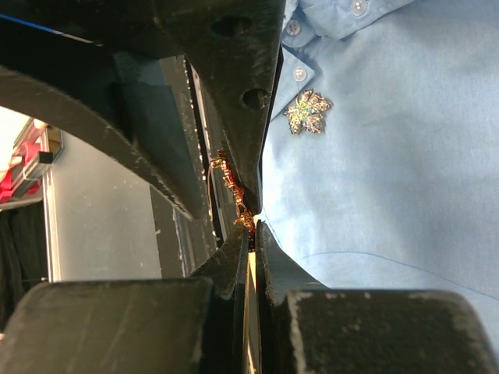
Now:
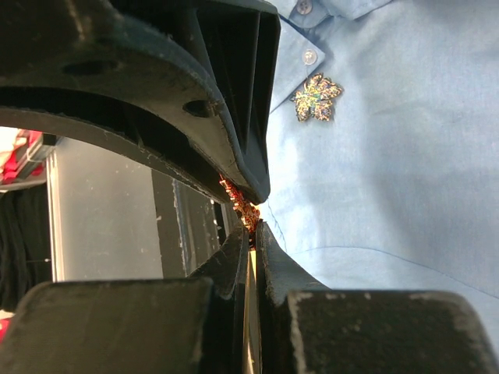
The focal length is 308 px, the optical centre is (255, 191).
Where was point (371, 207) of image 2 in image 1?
[363, 213]
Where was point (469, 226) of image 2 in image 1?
[455, 228]
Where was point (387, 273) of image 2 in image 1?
[381, 276]
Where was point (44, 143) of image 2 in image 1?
[40, 162]
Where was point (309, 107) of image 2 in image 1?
[301, 121]
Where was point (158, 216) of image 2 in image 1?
[157, 229]
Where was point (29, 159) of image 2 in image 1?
[25, 177]
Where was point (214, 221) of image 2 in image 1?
[213, 232]
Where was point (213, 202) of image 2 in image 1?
[211, 213]
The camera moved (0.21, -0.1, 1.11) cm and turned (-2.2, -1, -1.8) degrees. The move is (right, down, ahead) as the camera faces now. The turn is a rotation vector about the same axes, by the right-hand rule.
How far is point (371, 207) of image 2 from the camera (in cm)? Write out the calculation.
In image 1: (363, 213)
Lens distortion: small
Without the rotation = (363, 213) rotated by (2.2, 1, 1.8) degrees = (368, 205)
Shift in x = 368 - 371 = -3 px, too small to triangulate
Depth ≈ 22.1 cm
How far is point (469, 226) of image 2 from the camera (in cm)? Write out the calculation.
In image 1: (455, 228)
Lens distortion: small
Without the rotation = (455, 228) rotated by (2.2, 1, 1.8) degrees = (461, 223)
Shift in x = 461 - 469 = -8 px, too small to triangulate
Depth ≈ 18.1 cm
